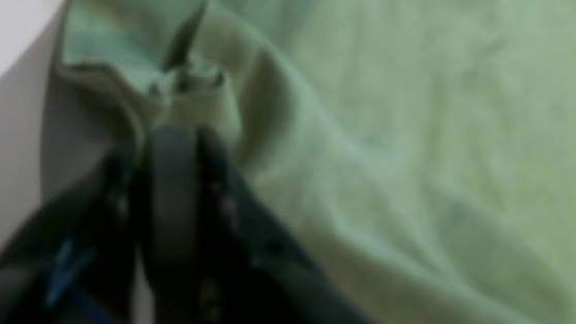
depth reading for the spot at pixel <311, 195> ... 9 inches.
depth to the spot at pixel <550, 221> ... 16 inches.
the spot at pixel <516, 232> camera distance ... 15 inches.
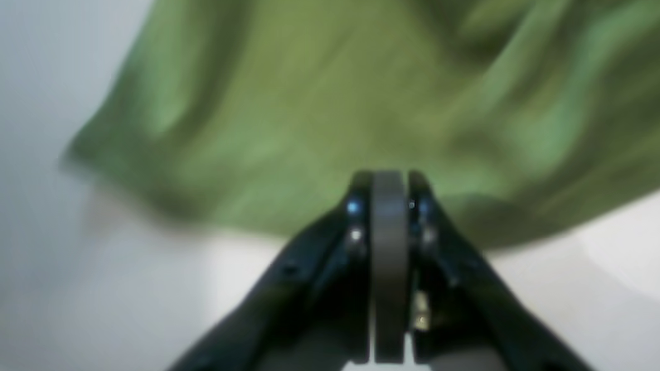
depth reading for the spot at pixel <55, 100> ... 9 inches.
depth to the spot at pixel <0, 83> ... 10 inches.
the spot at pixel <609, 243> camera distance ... 5 inches.
